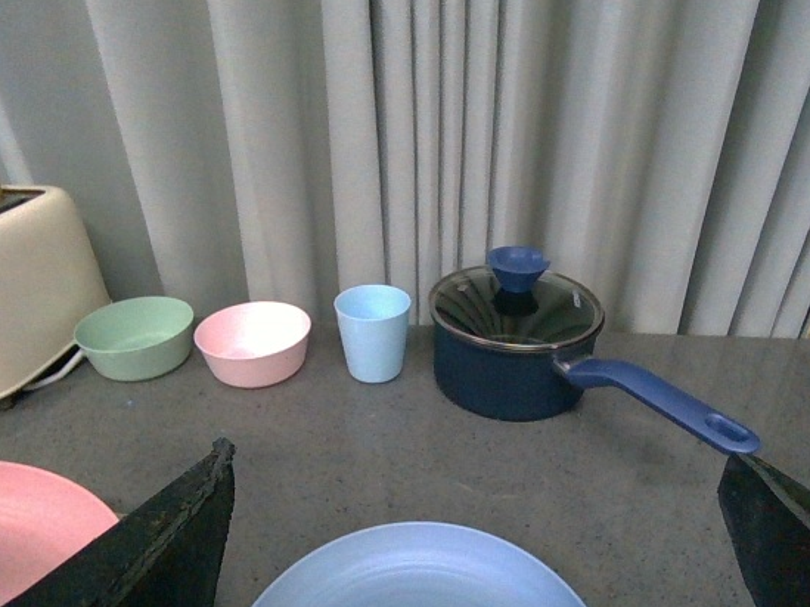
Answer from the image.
| pre-approach gripper alignment for the pink plate @ (x=21, y=517) | 0.291 metres left, 0.245 metres down |
| the pink plate @ (x=21, y=517) camera distance | 0.408 metres |
